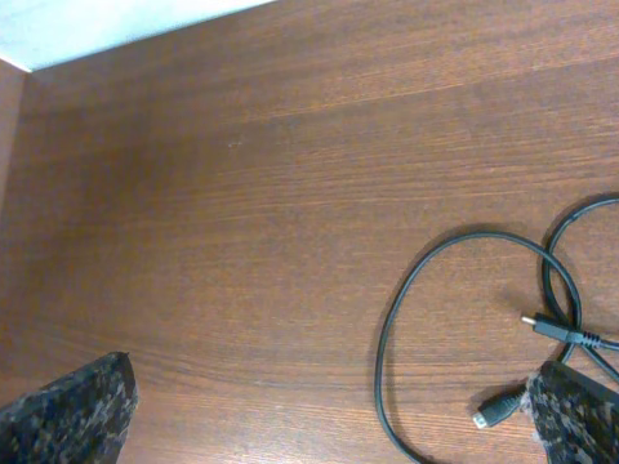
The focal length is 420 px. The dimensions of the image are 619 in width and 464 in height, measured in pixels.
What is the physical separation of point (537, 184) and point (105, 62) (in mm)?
567

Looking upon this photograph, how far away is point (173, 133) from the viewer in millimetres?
508

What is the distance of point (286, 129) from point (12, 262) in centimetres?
42.1

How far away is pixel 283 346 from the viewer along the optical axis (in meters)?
0.392

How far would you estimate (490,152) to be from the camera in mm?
346

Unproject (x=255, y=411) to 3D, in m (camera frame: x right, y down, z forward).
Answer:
(-0.049, 0.166, 0.390)

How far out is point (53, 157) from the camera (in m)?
0.593

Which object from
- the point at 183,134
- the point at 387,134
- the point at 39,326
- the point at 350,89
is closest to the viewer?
the point at 387,134

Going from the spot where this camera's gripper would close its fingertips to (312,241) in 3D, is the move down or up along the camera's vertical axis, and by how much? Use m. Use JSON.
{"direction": "up", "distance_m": 0.025}

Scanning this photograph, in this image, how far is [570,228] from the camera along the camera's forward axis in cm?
30.8

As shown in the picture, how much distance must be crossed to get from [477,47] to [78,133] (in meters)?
0.510

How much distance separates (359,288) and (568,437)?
0.957 feet

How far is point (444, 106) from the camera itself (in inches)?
14.66

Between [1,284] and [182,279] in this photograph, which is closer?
[182,279]

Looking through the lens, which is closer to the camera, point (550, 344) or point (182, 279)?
point (550, 344)

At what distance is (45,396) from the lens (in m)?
0.073

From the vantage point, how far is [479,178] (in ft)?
1.135

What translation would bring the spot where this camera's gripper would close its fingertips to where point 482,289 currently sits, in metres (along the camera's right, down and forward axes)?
(0.133, 0.013, 0.232)

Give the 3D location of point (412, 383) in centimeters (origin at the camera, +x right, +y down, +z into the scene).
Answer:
(8.4, 12.4, 33.6)

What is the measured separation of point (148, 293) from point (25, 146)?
0.332 m

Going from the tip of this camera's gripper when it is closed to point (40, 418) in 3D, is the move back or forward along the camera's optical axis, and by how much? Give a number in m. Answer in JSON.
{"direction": "back", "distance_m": 0.027}

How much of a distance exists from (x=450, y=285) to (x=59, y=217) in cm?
49.4

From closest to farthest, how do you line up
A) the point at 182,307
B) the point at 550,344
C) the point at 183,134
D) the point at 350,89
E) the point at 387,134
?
the point at 550,344 → the point at 387,134 → the point at 350,89 → the point at 182,307 → the point at 183,134

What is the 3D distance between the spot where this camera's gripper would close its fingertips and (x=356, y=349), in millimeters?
277

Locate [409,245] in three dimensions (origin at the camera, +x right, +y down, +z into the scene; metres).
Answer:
(0.088, 0.012, 0.360)

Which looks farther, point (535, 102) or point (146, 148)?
point (146, 148)

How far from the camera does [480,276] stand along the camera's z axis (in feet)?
1.082
